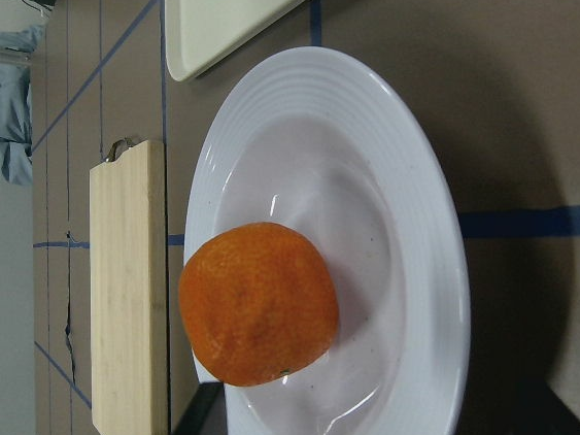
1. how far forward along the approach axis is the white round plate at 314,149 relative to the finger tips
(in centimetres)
Approx. 7.9 cm.
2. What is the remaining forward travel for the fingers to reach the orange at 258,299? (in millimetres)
41 mm or so.
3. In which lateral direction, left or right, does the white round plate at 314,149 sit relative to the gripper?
Left, judging by the image.
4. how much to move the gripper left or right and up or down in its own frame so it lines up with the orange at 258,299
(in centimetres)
It's 4.3 cm left and 2.1 cm up.
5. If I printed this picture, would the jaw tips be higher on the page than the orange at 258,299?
No.
